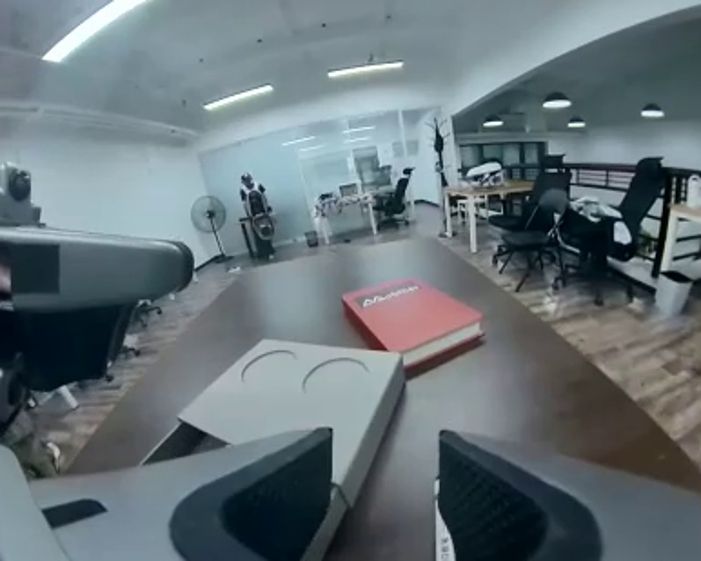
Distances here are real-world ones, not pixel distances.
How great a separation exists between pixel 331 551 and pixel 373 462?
0.097 m

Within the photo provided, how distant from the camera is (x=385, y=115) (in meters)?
4.833

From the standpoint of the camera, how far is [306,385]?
31.4 centimetres

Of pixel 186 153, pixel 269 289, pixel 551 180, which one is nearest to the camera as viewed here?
pixel 269 289

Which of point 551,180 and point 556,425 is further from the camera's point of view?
point 551,180

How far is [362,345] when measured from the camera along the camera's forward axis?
458mm

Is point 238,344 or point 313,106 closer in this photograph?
point 238,344

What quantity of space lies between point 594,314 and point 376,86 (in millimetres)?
5078

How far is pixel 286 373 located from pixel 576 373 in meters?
0.387

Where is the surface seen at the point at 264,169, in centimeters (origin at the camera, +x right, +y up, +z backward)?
(-173.4, 220.8, -529.9)

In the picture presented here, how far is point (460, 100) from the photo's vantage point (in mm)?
4214

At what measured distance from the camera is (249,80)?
14.618ft

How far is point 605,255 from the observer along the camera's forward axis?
1504 millimetres

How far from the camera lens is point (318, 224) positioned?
17.832 ft

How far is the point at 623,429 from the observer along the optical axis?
7.19 inches

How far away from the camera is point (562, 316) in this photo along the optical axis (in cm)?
149.9

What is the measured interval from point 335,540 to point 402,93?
19.111 feet

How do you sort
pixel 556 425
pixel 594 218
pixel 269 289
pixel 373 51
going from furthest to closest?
pixel 373 51 → pixel 594 218 → pixel 269 289 → pixel 556 425

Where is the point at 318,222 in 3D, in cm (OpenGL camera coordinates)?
(-63.1, 114.5, -541.2)

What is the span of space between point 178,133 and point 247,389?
5.991m

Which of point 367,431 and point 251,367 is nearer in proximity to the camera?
point 367,431

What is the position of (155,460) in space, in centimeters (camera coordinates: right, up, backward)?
(-23.6, -20.3, -25.3)

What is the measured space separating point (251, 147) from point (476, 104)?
420.3 centimetres
